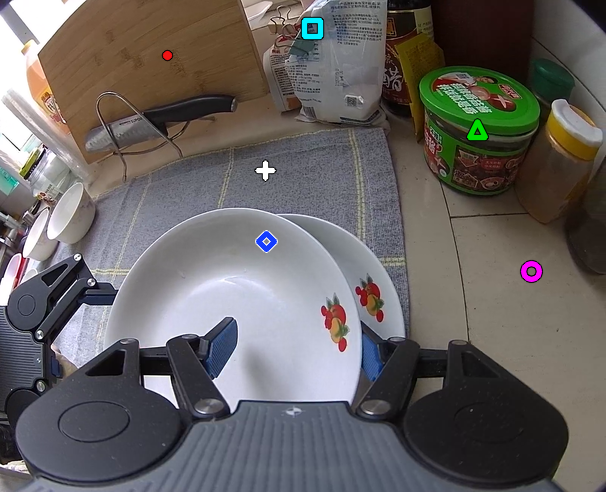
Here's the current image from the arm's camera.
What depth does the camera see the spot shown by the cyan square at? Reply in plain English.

Depth: 20 centimeters.

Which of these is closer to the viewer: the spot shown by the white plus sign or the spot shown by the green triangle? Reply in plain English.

The spot shown by the green triangle, it seems.

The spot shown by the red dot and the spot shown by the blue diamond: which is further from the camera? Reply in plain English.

That would be the spot shown by the red dot.

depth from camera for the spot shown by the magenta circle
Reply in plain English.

Approximately 16 centimeters.

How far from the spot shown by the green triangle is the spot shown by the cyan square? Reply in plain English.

approx 17 centimeters

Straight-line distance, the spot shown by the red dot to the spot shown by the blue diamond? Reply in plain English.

Just about 28 centimeters.

